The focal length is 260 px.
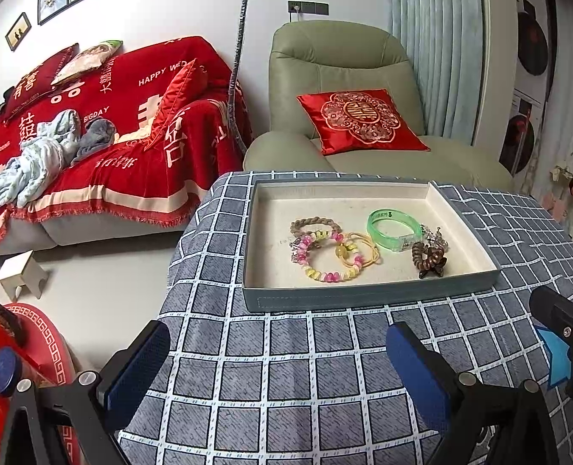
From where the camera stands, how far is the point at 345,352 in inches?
8.07

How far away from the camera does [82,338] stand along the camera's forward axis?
75.9 centimetres

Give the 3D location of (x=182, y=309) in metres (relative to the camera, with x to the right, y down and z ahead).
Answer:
(-0.103, 0.075, 0.238)

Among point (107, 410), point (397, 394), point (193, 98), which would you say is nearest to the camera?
point (107, 410)

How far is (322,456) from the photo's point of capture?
134 mm

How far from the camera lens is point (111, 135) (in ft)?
3.67

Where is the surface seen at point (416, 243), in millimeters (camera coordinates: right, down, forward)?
(159, 11, 292)

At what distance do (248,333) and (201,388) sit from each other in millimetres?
67

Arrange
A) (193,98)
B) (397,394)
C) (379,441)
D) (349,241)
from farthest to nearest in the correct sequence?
(193,98), (349,241), (397,394), (379,441)

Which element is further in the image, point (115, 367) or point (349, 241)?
point (349, 241)

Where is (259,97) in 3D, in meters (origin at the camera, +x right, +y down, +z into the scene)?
(-0.159, -0.835, 1.460)

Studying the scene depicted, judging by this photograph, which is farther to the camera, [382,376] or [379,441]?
[382,376]

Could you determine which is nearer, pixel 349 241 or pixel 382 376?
pixel 382 376

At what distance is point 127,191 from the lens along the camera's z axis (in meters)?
0.84

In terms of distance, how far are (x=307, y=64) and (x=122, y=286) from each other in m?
1.32

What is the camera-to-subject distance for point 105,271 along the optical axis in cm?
103.2

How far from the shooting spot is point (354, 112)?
899mm

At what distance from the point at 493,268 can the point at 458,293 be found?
0.06 m

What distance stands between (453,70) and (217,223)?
1302mm

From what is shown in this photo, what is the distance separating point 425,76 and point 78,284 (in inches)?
82.27

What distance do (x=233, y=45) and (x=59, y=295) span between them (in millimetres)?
1688

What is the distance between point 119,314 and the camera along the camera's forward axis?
34.18 inches

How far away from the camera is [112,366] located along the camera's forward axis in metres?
0.06
